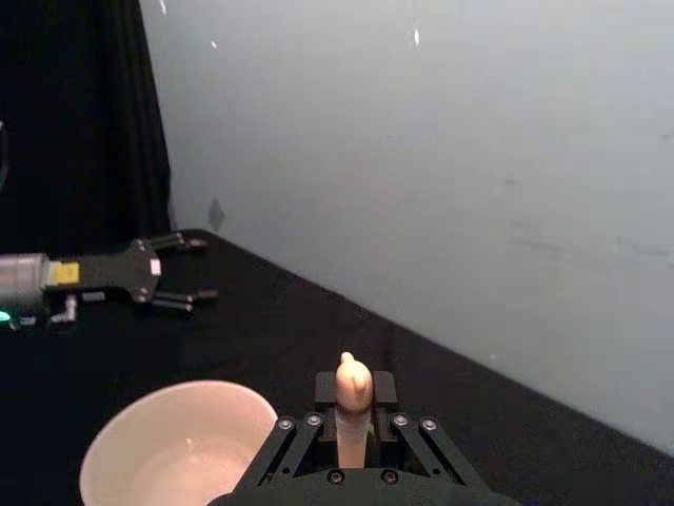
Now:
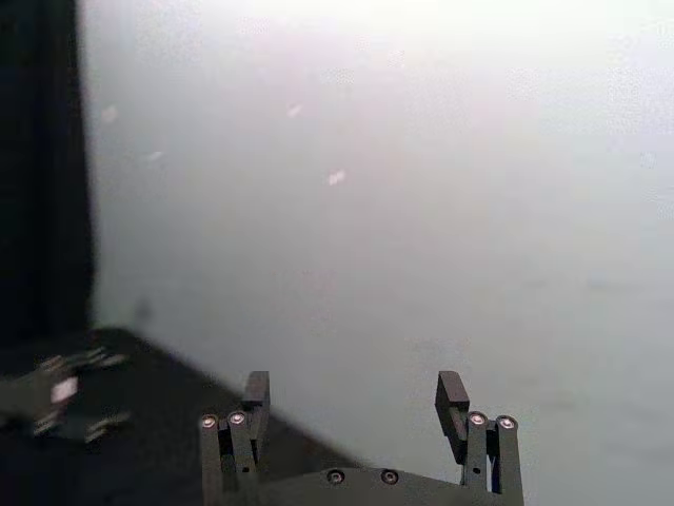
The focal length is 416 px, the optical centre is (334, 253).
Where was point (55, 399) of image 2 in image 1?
[153, 272]
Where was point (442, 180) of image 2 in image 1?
[554, 17]
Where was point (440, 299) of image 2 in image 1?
[543, 167]
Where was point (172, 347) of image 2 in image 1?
[247, 245]
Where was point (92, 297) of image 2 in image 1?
[168, 203]
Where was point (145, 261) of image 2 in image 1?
[215, 162]
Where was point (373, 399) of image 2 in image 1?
[458, 282]
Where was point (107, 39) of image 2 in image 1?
out of view
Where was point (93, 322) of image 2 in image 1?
[172, 227]
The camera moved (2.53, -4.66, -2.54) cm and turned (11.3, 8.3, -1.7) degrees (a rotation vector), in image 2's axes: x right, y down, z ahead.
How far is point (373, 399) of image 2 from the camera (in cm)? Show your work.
Same point in image 1: (458, 282)
Lens distortion: small
Without the rotation = (458, 282) rotated by (-11.3, -8.3, 1.7) degrees = (395, 367)
Disparity in y = 367 - 399 = -32 px
Pixels from centre = 367 - 253 = 114 px
Depth = (focal length · move down - pixels from centre · move ahead) / disparity = (416 · (-4.66) - 114 · (-2.54)) / (-32) = (-1938.56 - (-289.56)) / (-32) = -1649 / (-32) = 51.5 cm
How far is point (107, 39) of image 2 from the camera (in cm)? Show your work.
Same point in image 1: out of view, so can't triangulate
Depth by eye ≈ 84.6 cm
